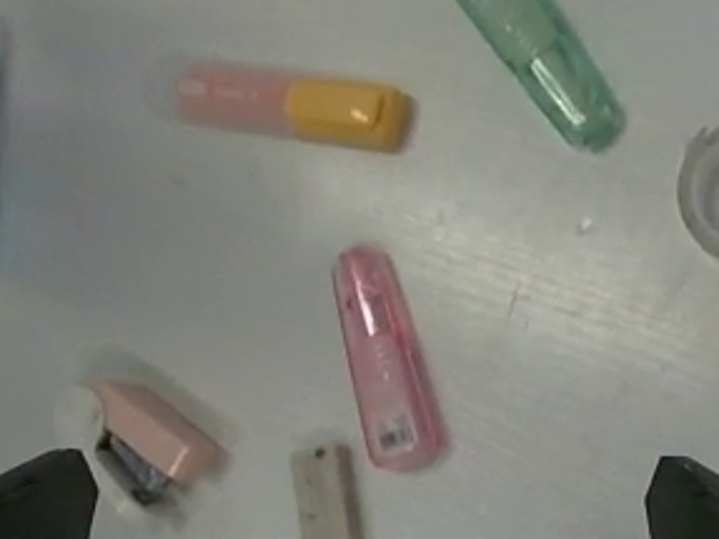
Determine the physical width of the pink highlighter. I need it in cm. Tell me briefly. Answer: The width across the pink highlighter works out to 2.7 centimetres.
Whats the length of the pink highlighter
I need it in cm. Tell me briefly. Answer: A ruler laid along the pink highlighter would read about 8.7 centimetres.
